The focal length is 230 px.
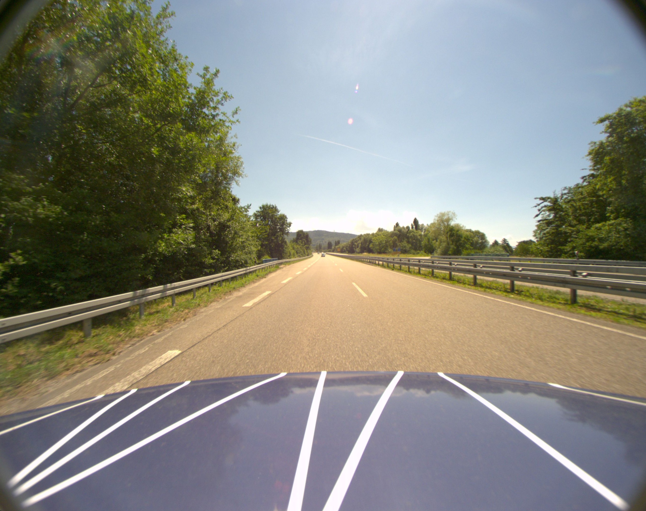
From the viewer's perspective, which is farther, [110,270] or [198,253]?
[198,253]

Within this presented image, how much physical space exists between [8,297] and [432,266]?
1565cm

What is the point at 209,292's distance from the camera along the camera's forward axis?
32.7 feet

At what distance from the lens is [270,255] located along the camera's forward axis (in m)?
45.9

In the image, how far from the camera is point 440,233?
5009 centimetres

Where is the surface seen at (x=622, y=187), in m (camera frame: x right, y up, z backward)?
(21.63, 5.10, -16.47)

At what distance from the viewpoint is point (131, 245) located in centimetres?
665

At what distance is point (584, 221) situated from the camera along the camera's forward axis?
22254 millimetres

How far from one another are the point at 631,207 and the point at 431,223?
35991 millimetres

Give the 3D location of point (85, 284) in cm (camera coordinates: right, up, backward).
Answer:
(-622, -70, -591)

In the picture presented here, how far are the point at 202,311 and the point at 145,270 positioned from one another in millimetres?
2856

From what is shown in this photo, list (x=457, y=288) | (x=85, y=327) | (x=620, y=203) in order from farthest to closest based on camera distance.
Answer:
(x=620, y=203) → (x=457, y=288) → (x=85, y=327)

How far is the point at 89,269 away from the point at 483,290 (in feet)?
44.4

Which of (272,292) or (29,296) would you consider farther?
(272,292)

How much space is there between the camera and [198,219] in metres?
10.1

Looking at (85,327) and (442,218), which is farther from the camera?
(442,218)

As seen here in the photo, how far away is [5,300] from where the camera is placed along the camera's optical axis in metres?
4.07

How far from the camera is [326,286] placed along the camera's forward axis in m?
11.9

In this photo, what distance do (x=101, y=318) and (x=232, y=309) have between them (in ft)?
10.7

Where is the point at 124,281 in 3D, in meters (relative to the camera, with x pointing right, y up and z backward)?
(-5.54, -0.64, -6.28)

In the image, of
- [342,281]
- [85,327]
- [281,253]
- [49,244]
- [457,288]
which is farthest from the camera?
[281,253]

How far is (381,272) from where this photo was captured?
18.0 metres

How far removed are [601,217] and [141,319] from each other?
33.8 meters
